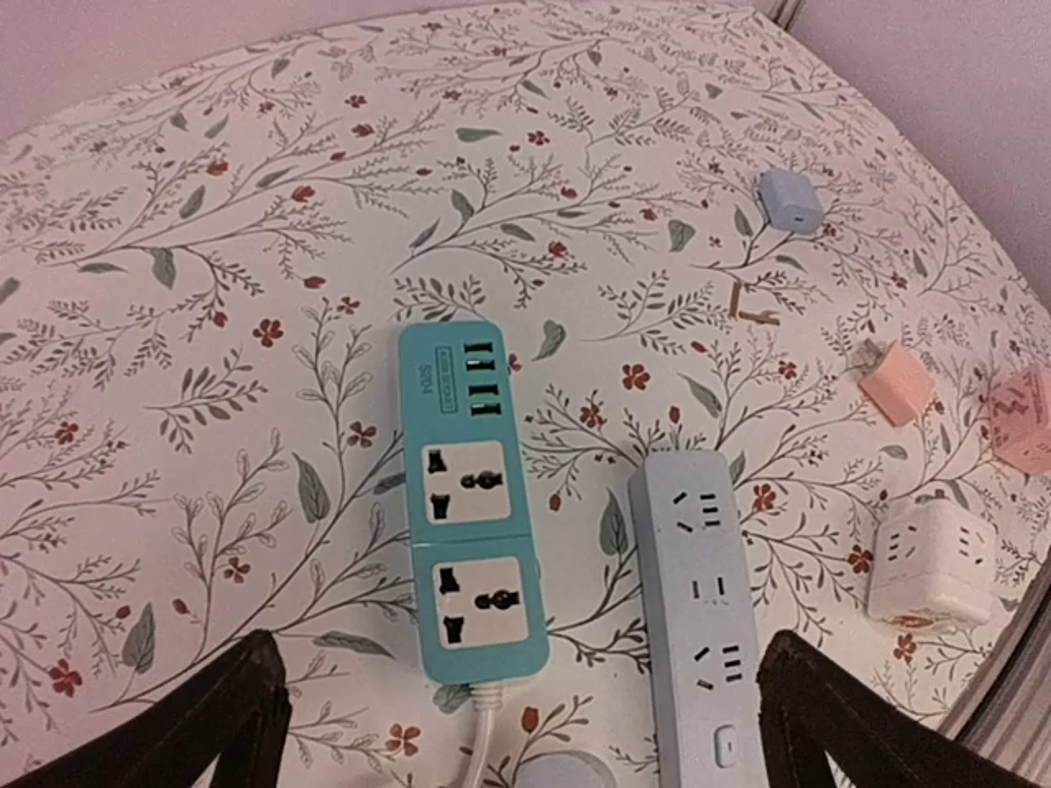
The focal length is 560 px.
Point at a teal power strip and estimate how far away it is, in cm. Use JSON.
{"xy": [483, 624], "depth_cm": 20.0}
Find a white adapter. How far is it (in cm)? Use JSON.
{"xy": [936, 550], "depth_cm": 21.6}
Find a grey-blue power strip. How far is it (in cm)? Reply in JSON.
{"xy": [683, 509], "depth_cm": 23.7}
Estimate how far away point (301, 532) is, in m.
0.232
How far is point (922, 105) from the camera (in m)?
0.536
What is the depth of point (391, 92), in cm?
38.7
